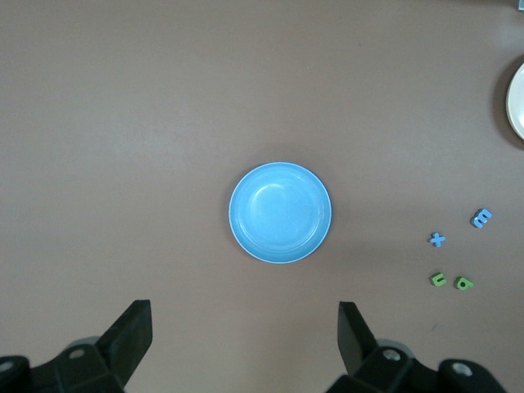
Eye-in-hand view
(1) Estimate the blue plate at pixel x=279, y=205's real width, not how big it looks in the image. Use m.
Solution: 0.198 m
(2) Estimate how far from the lens the blue plate at pixel x=279, y=205 is. Use m.
Solution: 0.636 m
